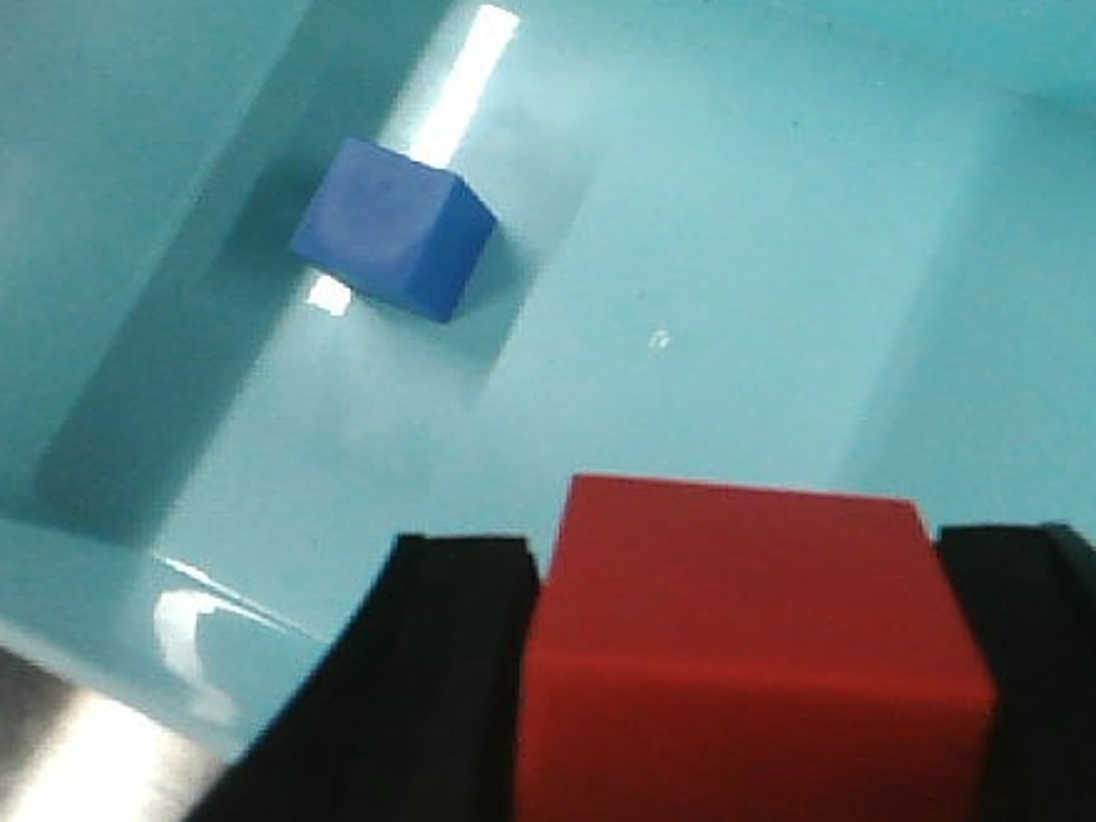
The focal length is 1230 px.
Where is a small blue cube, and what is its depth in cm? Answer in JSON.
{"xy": [393, 229], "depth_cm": 32.2}
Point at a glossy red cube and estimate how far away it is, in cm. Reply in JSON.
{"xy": [741, 582], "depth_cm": 10.0}
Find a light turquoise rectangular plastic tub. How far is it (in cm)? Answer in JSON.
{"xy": [83, 50], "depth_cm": 31.1}
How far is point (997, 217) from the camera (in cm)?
34.1
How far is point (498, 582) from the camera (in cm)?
10.4
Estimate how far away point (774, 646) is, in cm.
9.1
